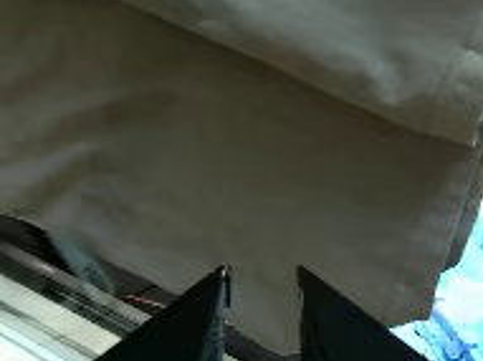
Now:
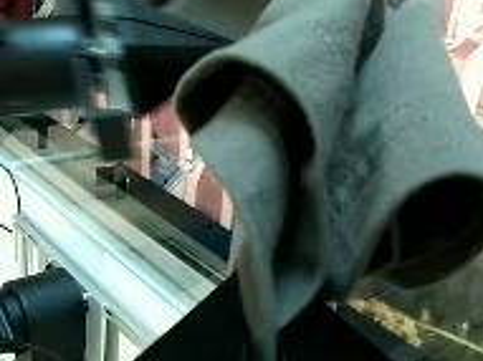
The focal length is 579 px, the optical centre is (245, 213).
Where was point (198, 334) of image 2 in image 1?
on the gripper
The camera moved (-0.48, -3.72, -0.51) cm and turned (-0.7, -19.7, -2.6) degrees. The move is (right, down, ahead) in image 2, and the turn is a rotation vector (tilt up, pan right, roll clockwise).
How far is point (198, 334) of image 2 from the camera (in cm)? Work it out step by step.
Match in image 1: it moves with the camera, so can't triangulate
Depth by eye ~ 11.9 cm
